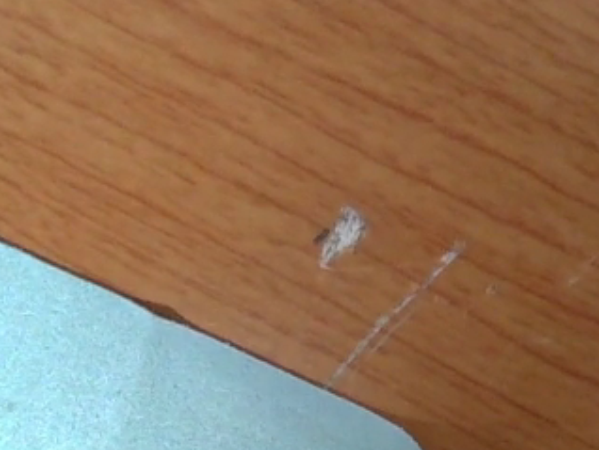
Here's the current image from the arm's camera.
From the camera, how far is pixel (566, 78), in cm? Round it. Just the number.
9
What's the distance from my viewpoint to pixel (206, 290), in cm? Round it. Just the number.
10
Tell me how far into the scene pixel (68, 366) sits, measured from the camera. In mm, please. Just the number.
103
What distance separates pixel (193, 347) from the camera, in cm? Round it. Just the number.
10
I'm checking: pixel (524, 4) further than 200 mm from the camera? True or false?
False.
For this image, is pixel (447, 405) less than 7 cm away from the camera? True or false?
False.
